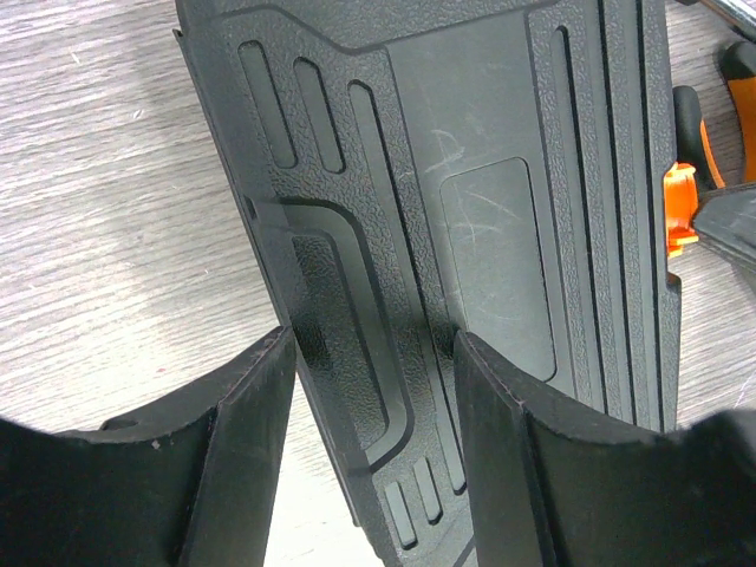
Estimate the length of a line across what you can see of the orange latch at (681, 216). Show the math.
Physical size ≈ 3.4 cm
Endpoints: (679, 163), (683, 246)
Apparent size = sqrt((683 - 679)^2 + (246 - 163)^2) = 83 px
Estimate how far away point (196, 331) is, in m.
0.195
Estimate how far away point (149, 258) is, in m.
0.182
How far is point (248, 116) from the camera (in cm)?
11.5
